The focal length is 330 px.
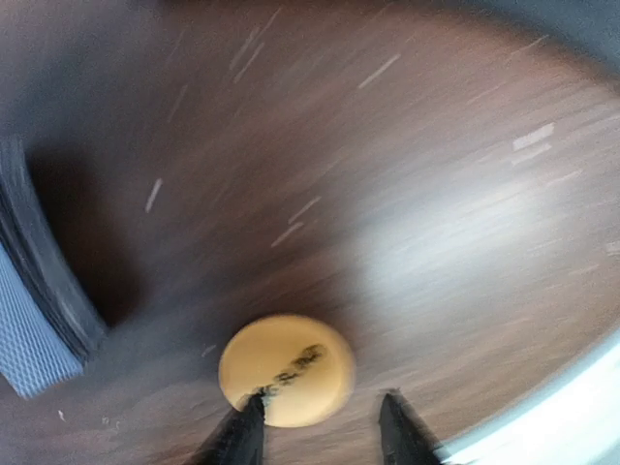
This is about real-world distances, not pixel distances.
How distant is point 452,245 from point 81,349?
0.435 ft

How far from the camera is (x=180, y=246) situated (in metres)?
0.10

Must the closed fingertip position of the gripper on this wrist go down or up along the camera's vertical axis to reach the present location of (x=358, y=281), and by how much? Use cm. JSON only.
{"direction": "up", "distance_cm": 3.9}

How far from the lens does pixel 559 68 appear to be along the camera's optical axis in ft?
0.31

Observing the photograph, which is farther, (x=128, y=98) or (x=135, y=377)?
(x=135, y=377)

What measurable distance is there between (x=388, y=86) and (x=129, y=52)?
0.09 m

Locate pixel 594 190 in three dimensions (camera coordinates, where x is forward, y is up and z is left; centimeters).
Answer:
(10.8, 2.3, -12.2)

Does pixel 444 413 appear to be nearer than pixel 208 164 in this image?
No

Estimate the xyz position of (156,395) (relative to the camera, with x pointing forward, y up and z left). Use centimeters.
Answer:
(12.0, -6.8, 7.2)

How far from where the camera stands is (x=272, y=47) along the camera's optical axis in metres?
0.09

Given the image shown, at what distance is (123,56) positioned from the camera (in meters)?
0.09

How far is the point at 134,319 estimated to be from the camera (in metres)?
0.11

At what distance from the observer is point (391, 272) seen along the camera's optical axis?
0.11 m

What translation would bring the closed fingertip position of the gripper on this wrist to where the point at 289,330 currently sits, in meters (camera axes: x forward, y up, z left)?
(0.018, 0.021, 0.012)

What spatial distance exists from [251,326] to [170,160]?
64 mm

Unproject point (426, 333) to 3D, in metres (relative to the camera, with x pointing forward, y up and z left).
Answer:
(0.118, -0.035, -0.042)

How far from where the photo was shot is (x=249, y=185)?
10.2 centimetres

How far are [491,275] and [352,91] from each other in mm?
85

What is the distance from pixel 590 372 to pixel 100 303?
252 mm

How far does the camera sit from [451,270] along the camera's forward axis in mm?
112

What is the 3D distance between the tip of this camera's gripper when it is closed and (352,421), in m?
0.04

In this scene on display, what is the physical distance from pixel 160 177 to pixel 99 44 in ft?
0.20

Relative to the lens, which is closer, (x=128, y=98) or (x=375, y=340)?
(x=128, y=98)

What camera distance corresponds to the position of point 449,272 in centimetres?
11.2

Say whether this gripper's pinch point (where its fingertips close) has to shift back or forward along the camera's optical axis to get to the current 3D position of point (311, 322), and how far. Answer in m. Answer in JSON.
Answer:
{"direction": "forward", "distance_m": 0.021}
